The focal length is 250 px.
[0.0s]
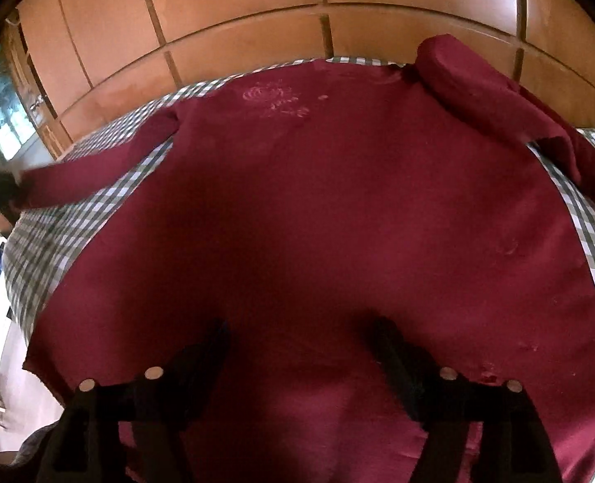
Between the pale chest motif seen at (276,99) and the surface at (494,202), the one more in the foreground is the surface at (494,202).
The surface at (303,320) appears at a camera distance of 12.0 cm.
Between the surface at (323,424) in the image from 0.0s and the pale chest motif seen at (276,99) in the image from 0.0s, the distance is 29.5 cm.
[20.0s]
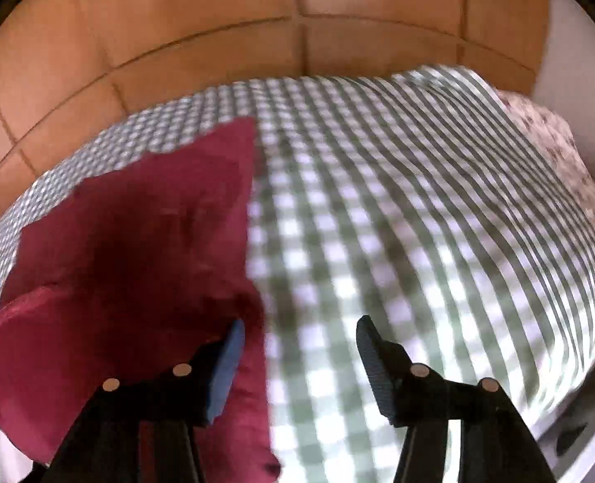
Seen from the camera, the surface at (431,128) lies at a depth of 30.0 cm.
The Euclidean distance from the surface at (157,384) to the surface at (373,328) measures 9.1 cm.
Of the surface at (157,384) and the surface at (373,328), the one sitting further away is the surface at (373,328).
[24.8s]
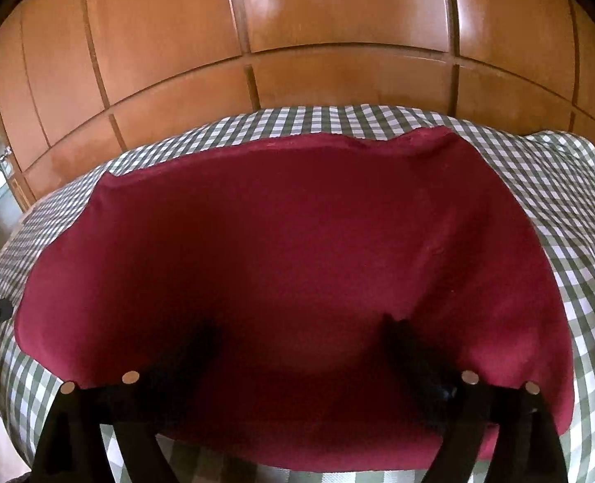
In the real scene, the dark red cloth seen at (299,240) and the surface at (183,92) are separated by 46.7 cm, point to point.
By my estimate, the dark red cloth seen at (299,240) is 14.6 cm from the camera.
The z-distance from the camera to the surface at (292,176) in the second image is 22.8 cm.
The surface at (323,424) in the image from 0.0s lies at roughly 8.9 cm from the camera.
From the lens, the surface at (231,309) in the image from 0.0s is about 12.8 cm away.
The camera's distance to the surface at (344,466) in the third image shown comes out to 6.6 cm.
